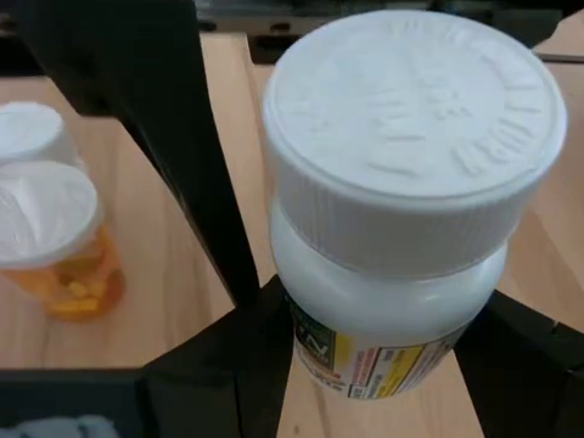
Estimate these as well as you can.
Comparing how far the spot at pixel (408, 29) and the spot at pixel (215, 48) are from the camera, the nearer is the spot at pixel (408, 29).
Comparing how far the spot at pixel (340, 52) and the spot at pixel (152, 133) are from the camera, the nearer is the spot at pixel (340, 52).
Comparing how far the spot at pixel (568, 46) and the spot at pixel (57, 91) are from the camera, the nearer is the spot at pixel (57, 91).
